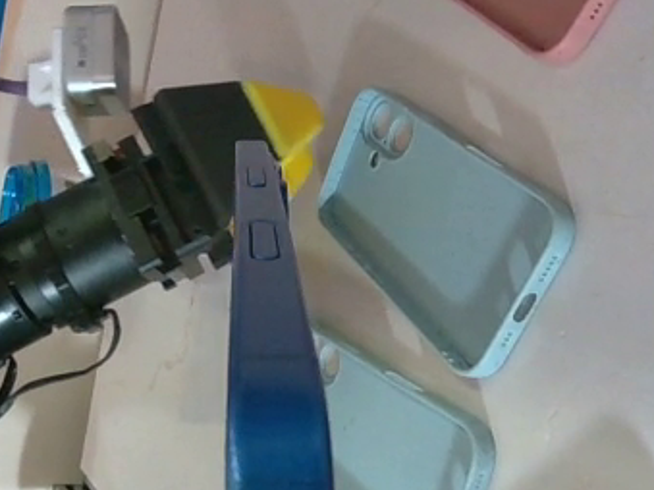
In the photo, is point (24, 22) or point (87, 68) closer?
point (87, 68)

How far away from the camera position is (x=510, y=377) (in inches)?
11.02

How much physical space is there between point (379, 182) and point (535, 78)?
9.6 centimetres

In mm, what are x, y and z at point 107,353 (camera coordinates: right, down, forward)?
(-207, 103, 694)

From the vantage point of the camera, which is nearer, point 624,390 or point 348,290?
point 624,390

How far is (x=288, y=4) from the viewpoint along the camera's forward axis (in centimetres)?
48.9

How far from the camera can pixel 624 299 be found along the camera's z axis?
24.7 cm

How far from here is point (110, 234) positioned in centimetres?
31.6

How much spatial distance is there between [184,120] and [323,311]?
0.440 feet

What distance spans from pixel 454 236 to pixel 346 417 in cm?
10.1

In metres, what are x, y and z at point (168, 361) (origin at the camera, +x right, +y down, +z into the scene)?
(-0.119, 0.088, 0.558)

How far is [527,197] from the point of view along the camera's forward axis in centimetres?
28.9

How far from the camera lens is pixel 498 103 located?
0.312m

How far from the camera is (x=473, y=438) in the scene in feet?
0.910

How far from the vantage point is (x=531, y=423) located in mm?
267

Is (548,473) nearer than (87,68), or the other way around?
(548,473)

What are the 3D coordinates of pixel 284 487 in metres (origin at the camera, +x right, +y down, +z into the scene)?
(-0.003, 0.019, 0.057)

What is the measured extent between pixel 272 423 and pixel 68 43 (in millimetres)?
314

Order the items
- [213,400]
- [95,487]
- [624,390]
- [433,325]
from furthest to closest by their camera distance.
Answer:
[95,487] → [213,400] → [433,325] → [624,390]

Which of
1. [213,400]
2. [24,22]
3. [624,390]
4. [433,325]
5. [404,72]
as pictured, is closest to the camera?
[624,390]

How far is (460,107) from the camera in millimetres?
331

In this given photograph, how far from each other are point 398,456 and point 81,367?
534 millimetres
